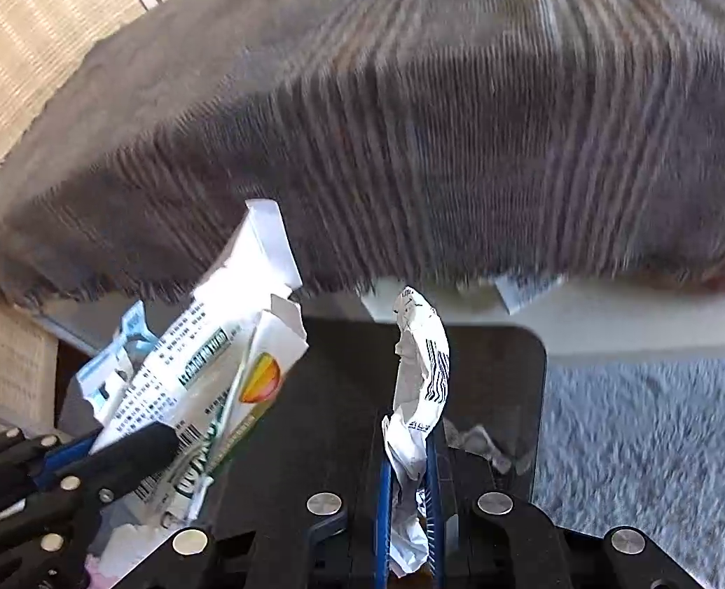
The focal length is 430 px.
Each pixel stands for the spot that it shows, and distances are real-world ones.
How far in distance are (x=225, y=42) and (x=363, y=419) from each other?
0.862 feet

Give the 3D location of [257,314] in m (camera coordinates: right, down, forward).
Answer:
(-0.041, 0.007, 0.164)

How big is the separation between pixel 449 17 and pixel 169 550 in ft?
0.696

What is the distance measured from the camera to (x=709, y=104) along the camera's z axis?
126 mm

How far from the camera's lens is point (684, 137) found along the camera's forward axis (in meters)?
0.146

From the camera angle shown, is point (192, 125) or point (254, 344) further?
point (192, 125)

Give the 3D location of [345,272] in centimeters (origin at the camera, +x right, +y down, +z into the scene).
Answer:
(-1.1, -1.4, 28.6)

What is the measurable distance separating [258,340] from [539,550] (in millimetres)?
122

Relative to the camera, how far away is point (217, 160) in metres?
0.208

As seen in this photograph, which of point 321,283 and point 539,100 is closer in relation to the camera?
point 539,100

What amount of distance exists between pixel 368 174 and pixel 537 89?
90 mm

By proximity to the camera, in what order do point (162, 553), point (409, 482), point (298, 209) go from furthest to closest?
point (298, 209)
point (409, 482)
point (162, 553)

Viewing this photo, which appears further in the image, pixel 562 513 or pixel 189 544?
pixel 562 513

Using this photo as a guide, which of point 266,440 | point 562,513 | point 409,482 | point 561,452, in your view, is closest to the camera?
point 409,482

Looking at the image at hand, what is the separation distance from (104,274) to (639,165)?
1.327ft

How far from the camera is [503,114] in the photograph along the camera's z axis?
0.162 m

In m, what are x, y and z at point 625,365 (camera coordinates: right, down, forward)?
(0.290, 0.077, 0.410)

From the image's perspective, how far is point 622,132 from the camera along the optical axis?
0.153m

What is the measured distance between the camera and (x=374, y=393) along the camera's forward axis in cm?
25.6

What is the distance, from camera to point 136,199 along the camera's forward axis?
0.800 feet

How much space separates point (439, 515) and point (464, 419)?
0.526 ft

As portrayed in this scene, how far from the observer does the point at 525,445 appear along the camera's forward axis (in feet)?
0.683

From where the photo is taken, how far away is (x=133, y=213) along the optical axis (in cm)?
25.8
